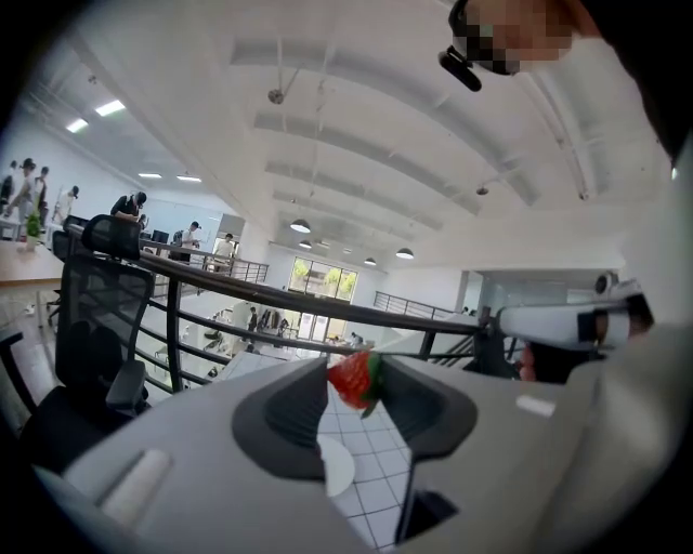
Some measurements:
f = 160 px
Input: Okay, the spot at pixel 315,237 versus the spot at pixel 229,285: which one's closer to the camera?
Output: The spot at pixel 229,285
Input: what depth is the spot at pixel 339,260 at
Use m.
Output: About 6.75m
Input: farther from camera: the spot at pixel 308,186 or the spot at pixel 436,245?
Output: The spot at pixel 436,245
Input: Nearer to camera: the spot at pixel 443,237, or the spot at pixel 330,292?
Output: The spot at pixel 443,237
